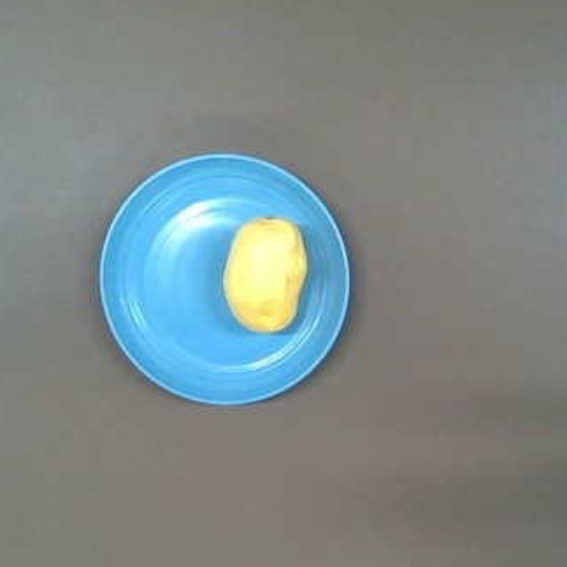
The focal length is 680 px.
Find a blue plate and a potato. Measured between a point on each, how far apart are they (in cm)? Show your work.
Blue plate: pixel (167, 244), depth ~ 55.0 cm
Potato: pixel (265, 274), depth ~ 51.2 cm
Difference across the image ~ 8.7 cm
Depth difference = 55.0 - 51.2 = 3.8 cm
Total distance = sqrt(difference across the image**2 + depth difference**2) = sqrt(8.7**2 + 3.8**2) = 9.5 cm
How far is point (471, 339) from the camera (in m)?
0.58
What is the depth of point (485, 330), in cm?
57.5
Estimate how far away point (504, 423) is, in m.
0.59
